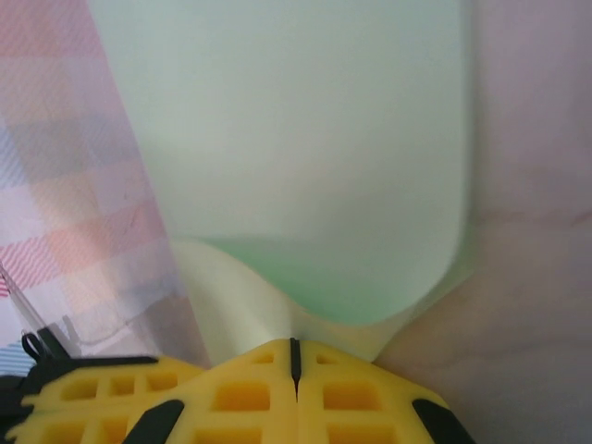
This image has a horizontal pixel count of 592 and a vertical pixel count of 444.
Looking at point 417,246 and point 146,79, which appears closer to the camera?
point 417,246

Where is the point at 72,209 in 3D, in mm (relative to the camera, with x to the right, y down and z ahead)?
(-117, -7, 193)

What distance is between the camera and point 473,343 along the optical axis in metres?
0.061

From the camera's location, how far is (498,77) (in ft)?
0.152

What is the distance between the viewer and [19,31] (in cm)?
15.6

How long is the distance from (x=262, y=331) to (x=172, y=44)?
7.9 centimetres

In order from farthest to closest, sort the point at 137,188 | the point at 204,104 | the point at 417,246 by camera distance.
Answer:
the point at 137,188
the point at 204,104
the point at 417,246

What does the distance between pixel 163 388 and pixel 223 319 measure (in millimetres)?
35

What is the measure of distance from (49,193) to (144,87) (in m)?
0.150

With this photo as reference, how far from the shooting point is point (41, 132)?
0.184 metres

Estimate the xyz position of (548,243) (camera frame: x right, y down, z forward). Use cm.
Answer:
(3.5, 0.3, 4.9)

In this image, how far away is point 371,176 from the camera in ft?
0.209

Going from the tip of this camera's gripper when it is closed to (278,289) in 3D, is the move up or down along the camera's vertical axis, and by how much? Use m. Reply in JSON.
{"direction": "up", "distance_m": 0.018}

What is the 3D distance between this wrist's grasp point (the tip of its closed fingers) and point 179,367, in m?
0.057

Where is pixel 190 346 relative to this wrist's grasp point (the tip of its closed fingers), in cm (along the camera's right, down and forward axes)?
(-4.2, 1.5, 5.3)

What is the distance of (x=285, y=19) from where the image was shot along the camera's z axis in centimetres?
6.5

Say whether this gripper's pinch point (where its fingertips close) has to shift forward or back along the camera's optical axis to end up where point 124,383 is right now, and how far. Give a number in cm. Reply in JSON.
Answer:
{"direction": "forward", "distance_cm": 2.8}

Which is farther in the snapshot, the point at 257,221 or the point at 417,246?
the point at 257,221

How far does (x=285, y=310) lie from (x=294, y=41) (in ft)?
0.201

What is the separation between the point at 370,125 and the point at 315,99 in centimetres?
1.2

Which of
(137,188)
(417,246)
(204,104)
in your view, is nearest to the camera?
(417,246)

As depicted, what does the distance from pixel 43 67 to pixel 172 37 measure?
0.101m

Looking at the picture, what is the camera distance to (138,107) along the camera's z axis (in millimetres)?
110

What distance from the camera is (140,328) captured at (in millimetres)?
182

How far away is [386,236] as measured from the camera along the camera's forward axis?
0.066 m

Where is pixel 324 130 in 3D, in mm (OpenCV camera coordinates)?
(6, -17, 67)
